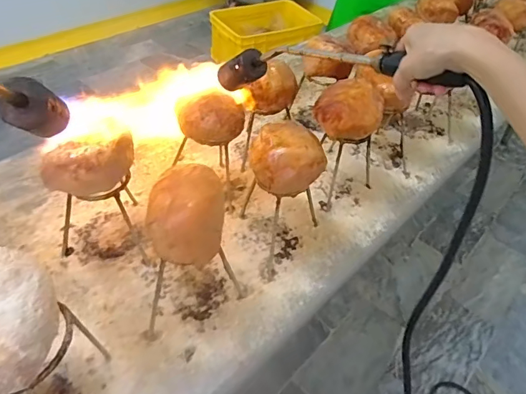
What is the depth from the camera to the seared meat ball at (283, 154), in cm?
69.1
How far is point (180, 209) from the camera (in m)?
0.536
